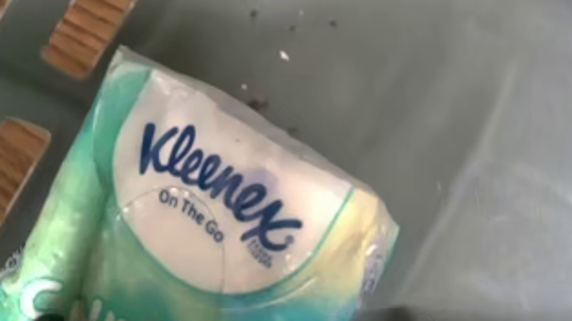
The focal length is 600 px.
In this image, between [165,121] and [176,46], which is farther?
[176,46]

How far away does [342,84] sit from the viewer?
0.111 m

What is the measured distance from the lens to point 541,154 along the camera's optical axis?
10.2 cm

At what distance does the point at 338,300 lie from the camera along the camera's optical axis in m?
0.075

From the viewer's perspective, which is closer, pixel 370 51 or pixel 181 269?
pixel 181 269

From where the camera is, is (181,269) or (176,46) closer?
(181,269)

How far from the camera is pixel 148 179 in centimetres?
8.1

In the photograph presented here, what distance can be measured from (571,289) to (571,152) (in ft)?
0.073

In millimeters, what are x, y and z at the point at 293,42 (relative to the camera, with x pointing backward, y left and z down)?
(-114, -1, -23)

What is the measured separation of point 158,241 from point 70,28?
1.77 inches

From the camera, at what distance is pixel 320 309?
0.246ft

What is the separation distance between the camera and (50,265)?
8.2 cm

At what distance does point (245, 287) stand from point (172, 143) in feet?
0.072

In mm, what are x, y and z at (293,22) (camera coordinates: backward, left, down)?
(-114, -1, -27)

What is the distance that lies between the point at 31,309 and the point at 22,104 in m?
0.033

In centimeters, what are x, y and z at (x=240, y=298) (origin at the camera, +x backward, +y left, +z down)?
(-7.6, 0.6, 1.8)

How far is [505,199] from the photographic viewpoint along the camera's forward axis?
4.03 inches

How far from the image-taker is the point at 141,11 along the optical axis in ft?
0.350

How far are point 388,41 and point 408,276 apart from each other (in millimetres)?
42

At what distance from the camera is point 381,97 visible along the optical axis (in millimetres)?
109
